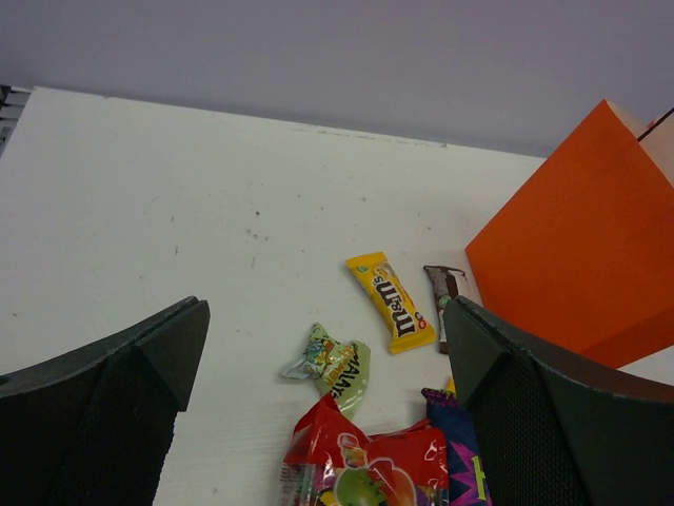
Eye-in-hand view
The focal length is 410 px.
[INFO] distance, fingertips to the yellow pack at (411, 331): 36 cm
